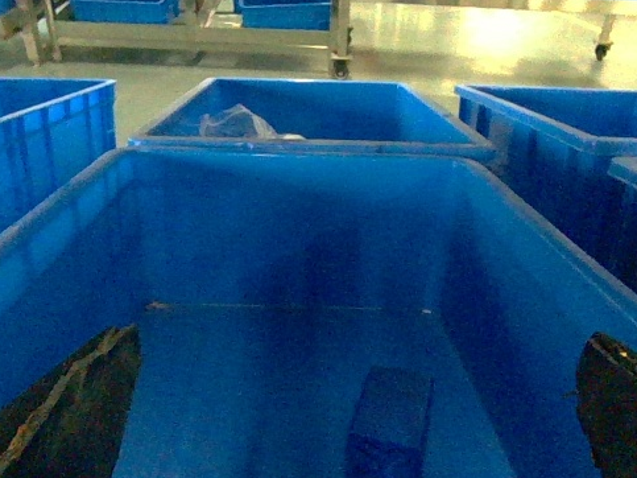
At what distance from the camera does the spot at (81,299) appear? The depth is 14.5 in.
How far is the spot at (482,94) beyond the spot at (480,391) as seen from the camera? Looks like 15.7 in.
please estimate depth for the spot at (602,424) Approximately 3.7 in.
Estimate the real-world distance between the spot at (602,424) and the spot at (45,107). Estimated: 28.2 in.
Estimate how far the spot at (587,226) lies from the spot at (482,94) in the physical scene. 13.8 in or so.
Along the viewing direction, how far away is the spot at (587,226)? It's 20.8 in away.
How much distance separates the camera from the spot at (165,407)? It's 15.7 in away.
